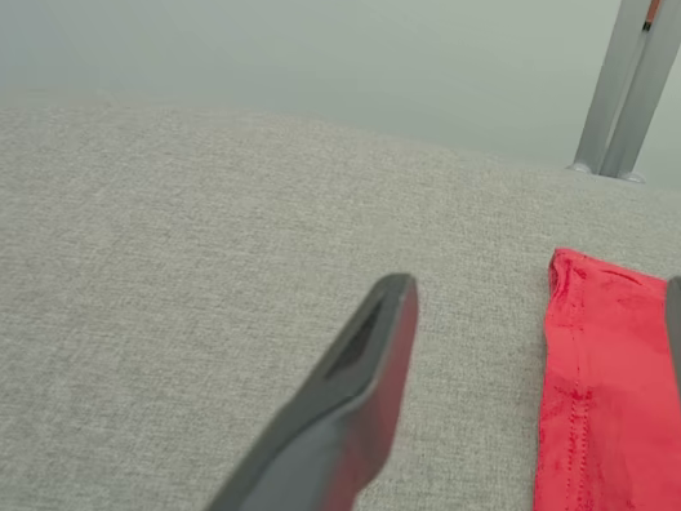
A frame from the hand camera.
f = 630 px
Q: closer to camera: the surface at (617, 36) or the surface at (541, 192)? Reply in plain English.
A: Between the surface at (617, 36) and the surface at (541, 192), the one that comes first in depth is the surface at (541, 192).
Q: Quick check: how far is the surface at (62, 290) from the surface at (671, 65)? Reply in plain English.
A: distance from the surface at (62, 290) to the surface at (671, 65) is roughly 62.9 centimetres
Q: How much distance separates the camera from the surface at (62, 290)? Reply in plain English.
A: The camera is separated from the surface at (62, 290) by 28.5 centimetres.
